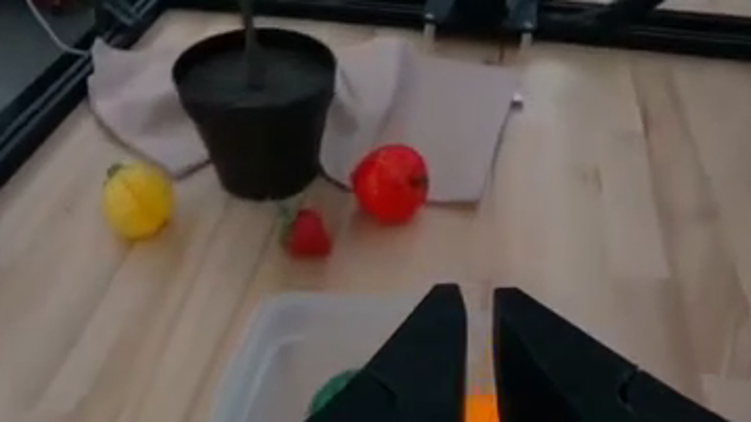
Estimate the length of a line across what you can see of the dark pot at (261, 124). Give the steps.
Physical span: about 9.6 cm
Edges: (189, 113), (326, 113)
Span in pixels = 326 - 189 = 137 px
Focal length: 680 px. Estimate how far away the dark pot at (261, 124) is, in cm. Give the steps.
Depth = focal length * physical span / span in pixels = 680 * 9.6 / 137 = 47.6 cm
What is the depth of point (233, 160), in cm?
50.5
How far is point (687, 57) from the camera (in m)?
0.75
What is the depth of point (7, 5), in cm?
258.4
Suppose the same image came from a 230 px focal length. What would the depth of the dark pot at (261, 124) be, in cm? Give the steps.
Depth = focal length * physical span / span in pixels = 230 * 9.6 / 137 = 16.1 cm
